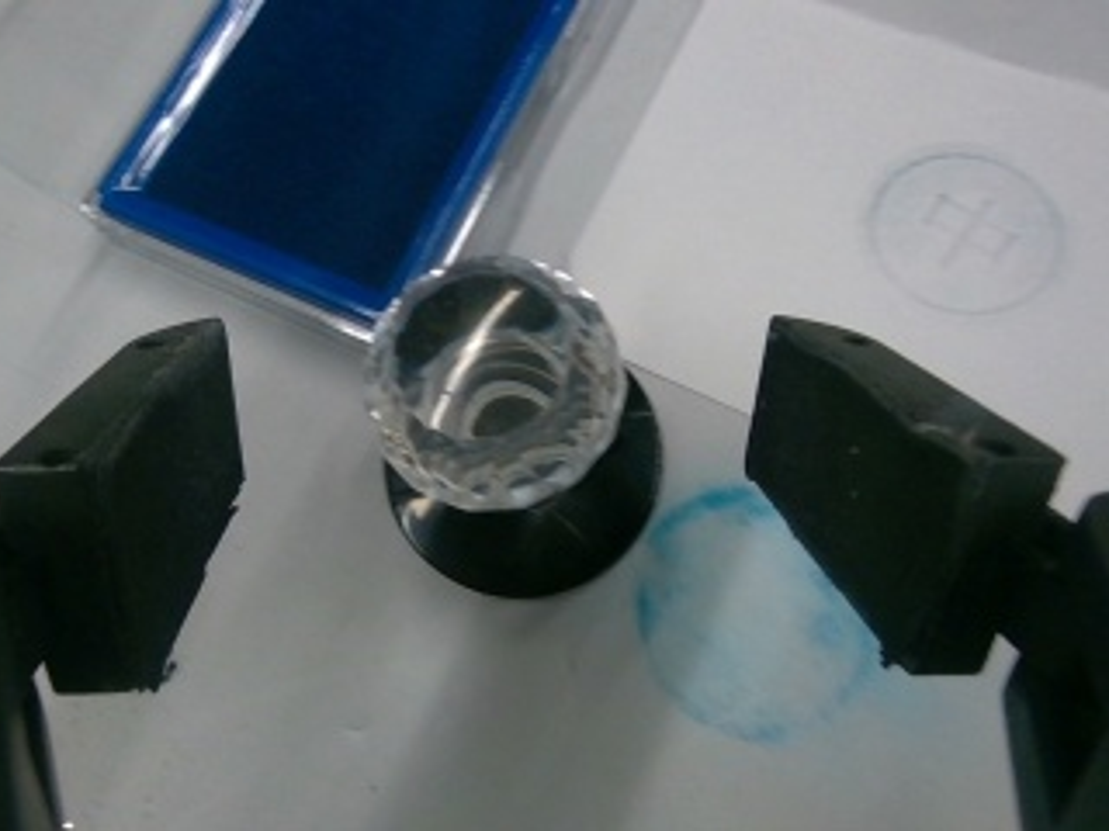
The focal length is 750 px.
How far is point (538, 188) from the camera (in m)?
0.180
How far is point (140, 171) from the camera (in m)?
0.175
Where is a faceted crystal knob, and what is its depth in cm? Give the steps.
Pixel: (448, 354)
Endpoints: (454, 264), (534, 503)
Span in pixels = √((534 − 454)² + (503 − 264)²) = 252 px
Physical span ≈ 3.3 cm
Depth = focal length × physical span / span in pixels = 750 × 3.3 / 252 = 9.8 cm
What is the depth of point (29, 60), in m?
0.210
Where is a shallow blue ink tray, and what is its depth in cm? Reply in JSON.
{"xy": [303, 164], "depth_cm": 17.2}
